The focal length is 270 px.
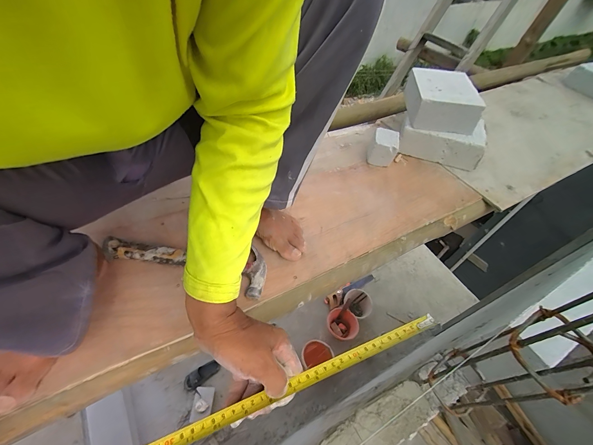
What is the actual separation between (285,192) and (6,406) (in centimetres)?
42.9

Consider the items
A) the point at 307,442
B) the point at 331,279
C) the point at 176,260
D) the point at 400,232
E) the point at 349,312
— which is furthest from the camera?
the point at 349,312

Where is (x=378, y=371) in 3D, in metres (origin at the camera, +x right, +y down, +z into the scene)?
(0.646, 1.165, 2.116)

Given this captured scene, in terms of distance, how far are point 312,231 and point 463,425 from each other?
6.981 feet

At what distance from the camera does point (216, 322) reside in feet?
0.84

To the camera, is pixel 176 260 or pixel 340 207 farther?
pixel 340 207

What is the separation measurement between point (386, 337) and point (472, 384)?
39.7 cm

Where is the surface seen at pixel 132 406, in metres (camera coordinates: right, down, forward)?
(-1.089, 1.220, 1.795)

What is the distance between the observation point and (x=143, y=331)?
1.315 ft

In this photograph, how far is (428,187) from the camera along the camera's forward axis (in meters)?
0.67

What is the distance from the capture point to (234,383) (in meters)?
1.85

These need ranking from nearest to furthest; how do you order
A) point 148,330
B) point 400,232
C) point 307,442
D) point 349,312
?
point 148,330 < point 400,232 < point 307,442 < point 349,312

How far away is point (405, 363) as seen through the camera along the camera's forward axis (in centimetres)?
211.0

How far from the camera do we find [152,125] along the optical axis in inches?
8.42

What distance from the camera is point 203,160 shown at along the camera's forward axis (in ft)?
0.90

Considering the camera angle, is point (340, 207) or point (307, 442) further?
point (307, 442)

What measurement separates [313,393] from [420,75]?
2147mm

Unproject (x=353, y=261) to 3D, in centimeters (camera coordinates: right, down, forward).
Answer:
(10.6, 7.3, 50.7)

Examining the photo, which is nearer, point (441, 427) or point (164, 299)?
point (164, 299)

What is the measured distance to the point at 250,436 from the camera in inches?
72.56

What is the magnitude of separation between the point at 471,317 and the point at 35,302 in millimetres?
2164

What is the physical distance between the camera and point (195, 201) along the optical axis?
27.6cm

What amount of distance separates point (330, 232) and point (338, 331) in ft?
6.20
